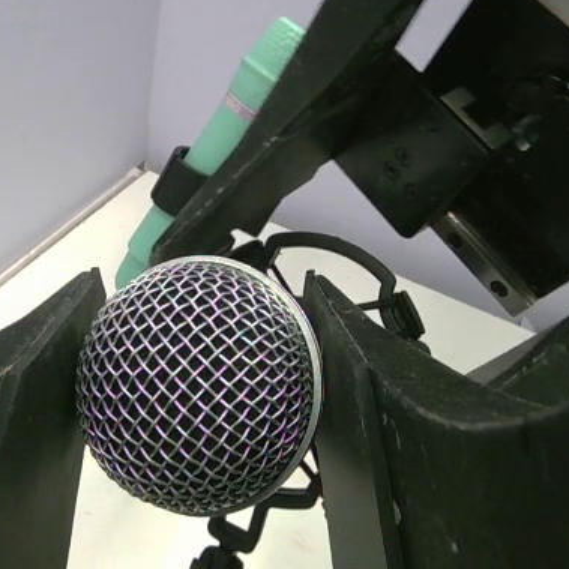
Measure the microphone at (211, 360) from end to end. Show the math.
Physical size ≈ 4.8 cm
Endpoints: (142, 500), (256, 271)
Size in pixels = √((256 - 142)² + (500 - 271)²) = 256 px
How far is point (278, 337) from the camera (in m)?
0.109
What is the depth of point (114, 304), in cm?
11.4
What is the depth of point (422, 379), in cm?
8.3
